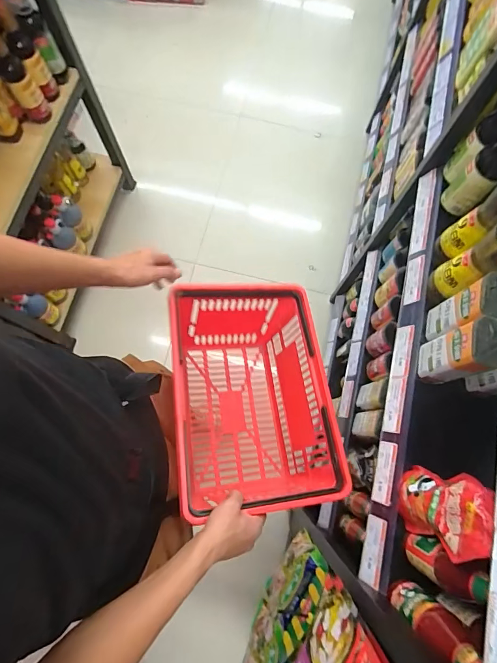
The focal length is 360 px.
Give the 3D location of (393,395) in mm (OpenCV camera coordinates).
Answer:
(253, 112, 635)

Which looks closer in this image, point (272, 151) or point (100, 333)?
point (100, 333)

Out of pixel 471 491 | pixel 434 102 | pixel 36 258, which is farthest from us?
pixel 434 102

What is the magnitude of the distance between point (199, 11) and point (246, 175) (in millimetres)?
717

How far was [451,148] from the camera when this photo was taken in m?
0.667

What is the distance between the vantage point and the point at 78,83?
41.80 inches

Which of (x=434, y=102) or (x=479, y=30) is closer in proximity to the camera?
(x=479, y=30)

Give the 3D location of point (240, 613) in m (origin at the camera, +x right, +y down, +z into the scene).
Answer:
(-0.025, 0.925, 1.199)

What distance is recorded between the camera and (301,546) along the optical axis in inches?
33.69

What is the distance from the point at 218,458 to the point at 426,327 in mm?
496

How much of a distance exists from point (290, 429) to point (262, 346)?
0.217 meters

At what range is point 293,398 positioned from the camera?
83.1 cm

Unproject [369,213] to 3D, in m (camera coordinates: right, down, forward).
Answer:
(0.432, -0.421, 1.303)

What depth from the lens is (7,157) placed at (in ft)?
3.226

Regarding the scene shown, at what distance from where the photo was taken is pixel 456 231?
23.72 inches

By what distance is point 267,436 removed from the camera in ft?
2.752

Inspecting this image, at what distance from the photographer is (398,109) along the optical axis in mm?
1165

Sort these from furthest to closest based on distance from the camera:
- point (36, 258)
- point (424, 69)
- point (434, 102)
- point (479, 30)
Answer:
point (424, 69) → point (434, 102) → point (479, 30) → point (36, 258)

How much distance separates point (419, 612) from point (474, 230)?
21.41 inches

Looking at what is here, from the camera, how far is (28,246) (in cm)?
47.5

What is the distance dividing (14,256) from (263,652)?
89.8 cm

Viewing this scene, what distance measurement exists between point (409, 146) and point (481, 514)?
3.103ft

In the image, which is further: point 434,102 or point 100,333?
point 100,333
